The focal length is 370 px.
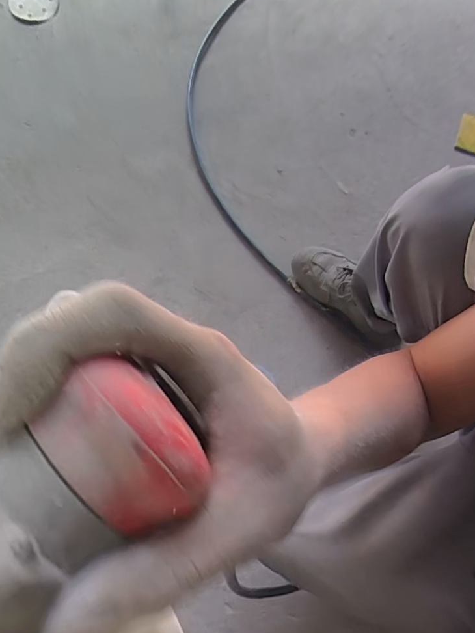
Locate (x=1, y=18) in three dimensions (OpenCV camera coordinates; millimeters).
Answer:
(-530, -666, 875)

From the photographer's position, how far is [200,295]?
2.391ft

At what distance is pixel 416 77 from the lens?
3.168ft

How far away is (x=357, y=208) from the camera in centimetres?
81.6

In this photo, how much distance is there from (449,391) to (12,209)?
0.83 meters

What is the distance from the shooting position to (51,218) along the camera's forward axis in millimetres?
765

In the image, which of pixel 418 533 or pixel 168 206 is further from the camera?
pixel 168 206

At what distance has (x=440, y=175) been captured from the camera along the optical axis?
33.6cm

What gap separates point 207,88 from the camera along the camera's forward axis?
88.9 cm

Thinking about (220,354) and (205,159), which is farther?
(205,159)

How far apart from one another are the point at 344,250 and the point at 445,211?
1.699ft

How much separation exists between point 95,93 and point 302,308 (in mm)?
750

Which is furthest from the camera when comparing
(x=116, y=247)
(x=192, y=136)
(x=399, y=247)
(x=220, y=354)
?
(x=192, y=136)

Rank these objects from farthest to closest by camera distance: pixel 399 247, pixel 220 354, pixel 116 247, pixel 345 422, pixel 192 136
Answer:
pixel 192 136
pixel 116 247
pixel 399 247
pixel 345 422
pixel 220 354

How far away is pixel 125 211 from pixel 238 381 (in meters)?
0.76

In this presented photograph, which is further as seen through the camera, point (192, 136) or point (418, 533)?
point (192, 136)

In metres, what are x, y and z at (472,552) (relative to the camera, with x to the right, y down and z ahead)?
(0.235, 0.236, 0.357)

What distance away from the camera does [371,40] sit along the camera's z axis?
993mm

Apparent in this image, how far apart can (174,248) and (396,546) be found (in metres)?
0.62

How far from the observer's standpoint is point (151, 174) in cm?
82.8

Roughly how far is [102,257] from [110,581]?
2.360ft

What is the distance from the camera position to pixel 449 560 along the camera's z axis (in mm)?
362

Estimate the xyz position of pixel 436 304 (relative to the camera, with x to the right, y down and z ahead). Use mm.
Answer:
(178, -10, 334)
